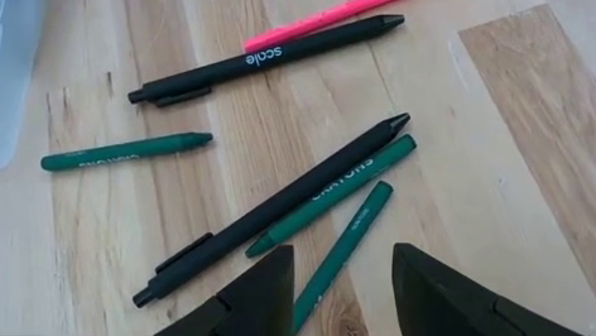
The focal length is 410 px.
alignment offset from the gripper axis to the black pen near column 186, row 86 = 7 centimetres to the left, 4 centimetres up
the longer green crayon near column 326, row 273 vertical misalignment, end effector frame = 3 centimetres down
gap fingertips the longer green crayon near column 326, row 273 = 6 centimetres
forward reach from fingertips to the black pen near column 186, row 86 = 12 centimetres
